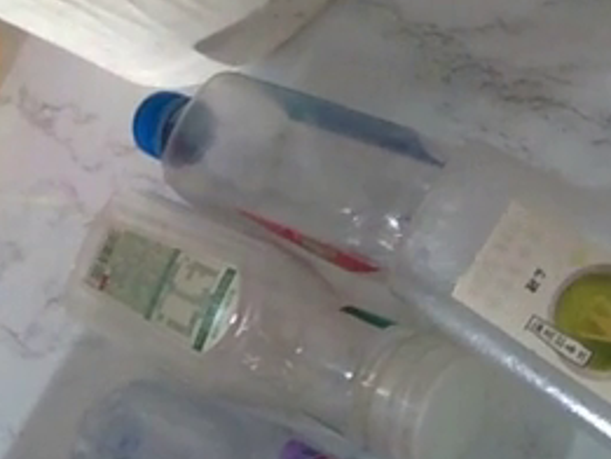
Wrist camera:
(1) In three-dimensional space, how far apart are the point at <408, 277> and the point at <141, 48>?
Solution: Straight line: 7.5 inches.
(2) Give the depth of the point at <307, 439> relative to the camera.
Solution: The depth is 11.7 inches.
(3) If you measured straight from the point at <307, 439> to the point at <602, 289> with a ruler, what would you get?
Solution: It's about 4.3 inches.
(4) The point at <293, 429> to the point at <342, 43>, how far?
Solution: Around 6.9 inches, point to point.
